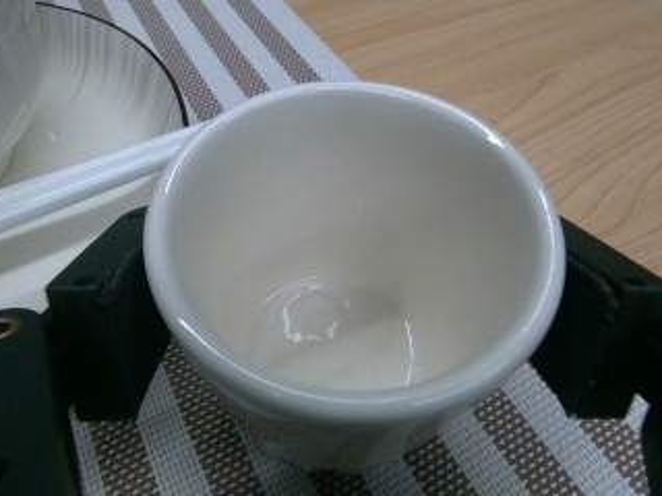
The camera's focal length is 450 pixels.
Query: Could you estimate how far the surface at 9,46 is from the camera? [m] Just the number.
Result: 0.108
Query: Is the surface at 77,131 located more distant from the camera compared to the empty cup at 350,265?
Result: Yes
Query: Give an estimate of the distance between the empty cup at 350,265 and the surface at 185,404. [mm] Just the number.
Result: 59
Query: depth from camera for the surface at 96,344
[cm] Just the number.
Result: 6.9
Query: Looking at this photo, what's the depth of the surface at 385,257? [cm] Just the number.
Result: 10.5
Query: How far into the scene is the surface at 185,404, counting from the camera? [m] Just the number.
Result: 0.119
